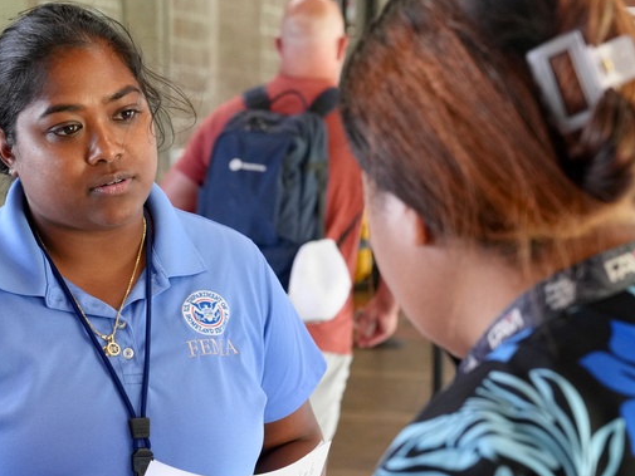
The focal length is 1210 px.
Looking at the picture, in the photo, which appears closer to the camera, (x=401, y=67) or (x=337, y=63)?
(x=401, y=67)

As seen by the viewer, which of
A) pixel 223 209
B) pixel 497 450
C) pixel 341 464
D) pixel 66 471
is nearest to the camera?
pixel 497 450

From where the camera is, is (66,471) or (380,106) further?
(66,471)

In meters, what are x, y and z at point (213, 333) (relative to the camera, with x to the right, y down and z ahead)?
(-0.15, 0.13, 1.68)

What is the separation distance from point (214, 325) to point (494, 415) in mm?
909

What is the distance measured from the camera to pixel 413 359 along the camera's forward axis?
8.70 m

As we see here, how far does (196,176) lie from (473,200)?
9.79ft

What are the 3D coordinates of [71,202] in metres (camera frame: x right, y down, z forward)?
(-0.34, -0.05, 1.69)

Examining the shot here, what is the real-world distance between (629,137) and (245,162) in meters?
2.82

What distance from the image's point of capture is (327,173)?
376 cm

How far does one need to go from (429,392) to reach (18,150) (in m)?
6.03

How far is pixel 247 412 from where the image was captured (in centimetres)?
170

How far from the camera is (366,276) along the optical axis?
14.6 ft

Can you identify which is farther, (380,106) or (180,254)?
(180,254)

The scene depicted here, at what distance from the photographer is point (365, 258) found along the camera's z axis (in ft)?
14.6

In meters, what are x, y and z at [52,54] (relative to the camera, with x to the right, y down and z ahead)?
(-0.37, -0.26, 1.70)

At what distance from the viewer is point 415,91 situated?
90 cm

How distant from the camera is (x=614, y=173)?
874 mm

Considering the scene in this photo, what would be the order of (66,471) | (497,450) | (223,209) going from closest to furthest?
(497,450), (66,471), (223,209)

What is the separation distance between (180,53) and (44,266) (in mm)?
7341

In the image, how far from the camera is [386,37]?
95 centimetres

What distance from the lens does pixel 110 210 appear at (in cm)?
170

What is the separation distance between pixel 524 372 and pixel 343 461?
5197 millimetres
